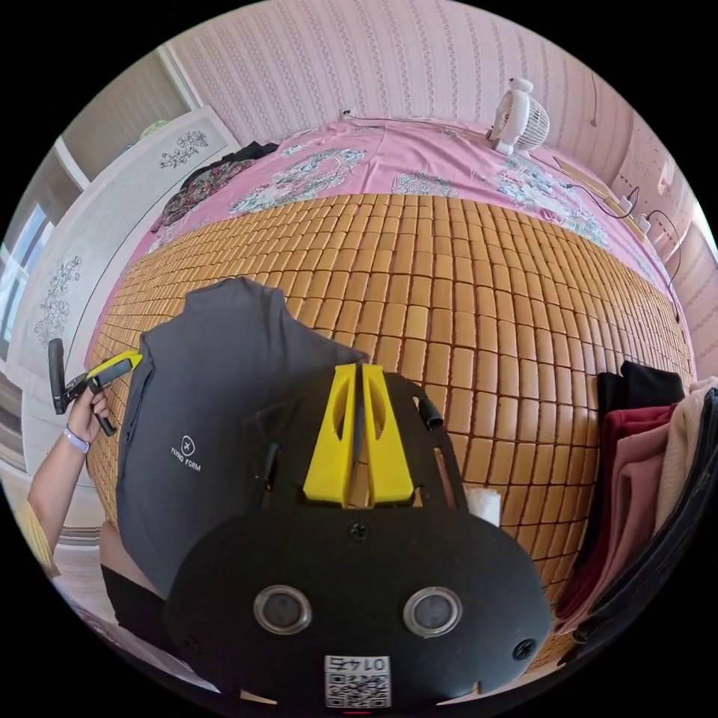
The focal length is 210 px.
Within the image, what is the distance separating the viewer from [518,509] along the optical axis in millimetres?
119

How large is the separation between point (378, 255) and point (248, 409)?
21.9cm

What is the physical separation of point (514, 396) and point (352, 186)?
0.406 m

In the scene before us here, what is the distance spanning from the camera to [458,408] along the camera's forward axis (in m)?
0.158

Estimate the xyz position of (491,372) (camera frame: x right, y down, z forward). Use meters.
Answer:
(0.117, 0.006, 0.162)

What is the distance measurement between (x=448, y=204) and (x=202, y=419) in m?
0.436

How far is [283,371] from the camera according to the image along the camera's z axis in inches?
7.65

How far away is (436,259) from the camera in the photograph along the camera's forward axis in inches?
8.23

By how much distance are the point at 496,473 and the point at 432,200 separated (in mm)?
357

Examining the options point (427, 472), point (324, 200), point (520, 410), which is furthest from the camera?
point (324, 200)

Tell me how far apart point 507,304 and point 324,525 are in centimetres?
23.5

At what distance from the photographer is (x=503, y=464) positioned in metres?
0.136

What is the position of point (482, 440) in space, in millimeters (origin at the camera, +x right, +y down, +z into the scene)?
(101, 60, 145)

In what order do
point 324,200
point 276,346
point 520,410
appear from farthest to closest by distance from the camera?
point 324,200 → point 276,346 → point 520,410

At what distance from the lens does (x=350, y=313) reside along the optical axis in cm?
20.5

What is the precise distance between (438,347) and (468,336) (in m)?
0.031

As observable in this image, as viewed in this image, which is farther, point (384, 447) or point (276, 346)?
point (276, 346)

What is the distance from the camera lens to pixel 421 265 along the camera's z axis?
0.686 ft

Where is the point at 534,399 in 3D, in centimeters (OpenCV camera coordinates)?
(15.8, 3.1, 14.7)

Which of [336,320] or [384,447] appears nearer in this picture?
[384,447]

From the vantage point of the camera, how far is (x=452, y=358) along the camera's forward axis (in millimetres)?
172

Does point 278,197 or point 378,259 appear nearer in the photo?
point 378,259

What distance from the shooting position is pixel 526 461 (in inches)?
5.16
